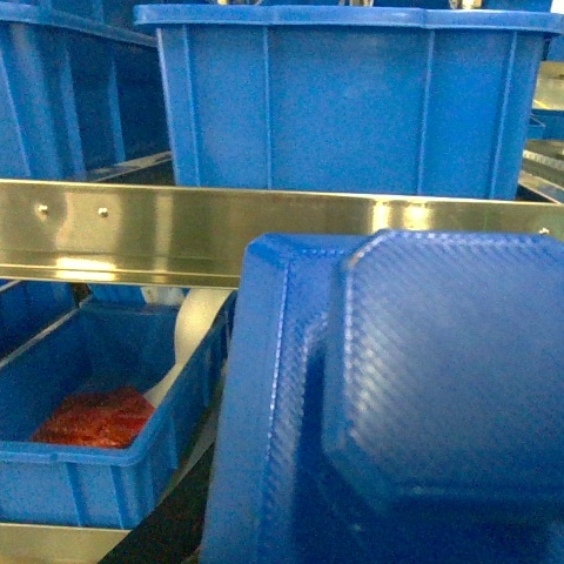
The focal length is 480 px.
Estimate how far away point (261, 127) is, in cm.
41.2
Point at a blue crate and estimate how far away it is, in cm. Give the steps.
Location: (316, 120)
Edges: (166, 91), (530, 106)
Size in pixels = √((530 - 166)² + (106 - 91)²) = 364 px
Real size ≈ 30.7 cm
Distance from the camera = focal length × real size / size in pixels = 480 × 30.7 / 364 = 40.5 cm
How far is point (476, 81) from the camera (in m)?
0.40
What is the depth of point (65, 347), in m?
1.03
